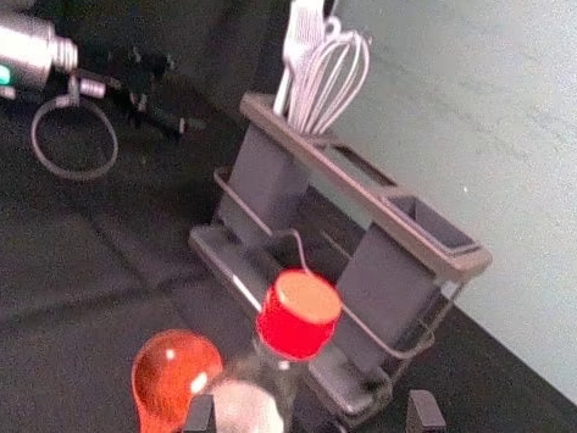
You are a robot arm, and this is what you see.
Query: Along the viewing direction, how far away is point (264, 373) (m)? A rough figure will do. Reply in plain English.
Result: Seen from the camera, point (264, 373) lies at a depth of 0.20 metres.
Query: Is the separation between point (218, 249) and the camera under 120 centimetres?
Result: Yes
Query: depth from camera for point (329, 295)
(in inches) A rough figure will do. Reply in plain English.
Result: The distance between the lens and point (329, 295) is 8 inches.
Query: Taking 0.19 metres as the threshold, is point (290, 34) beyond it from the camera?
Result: Yes
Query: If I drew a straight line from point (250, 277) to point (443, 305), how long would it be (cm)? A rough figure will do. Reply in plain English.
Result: Measured point to point, point (250, 277) and point (443, 305) are 25 centimetres apart.
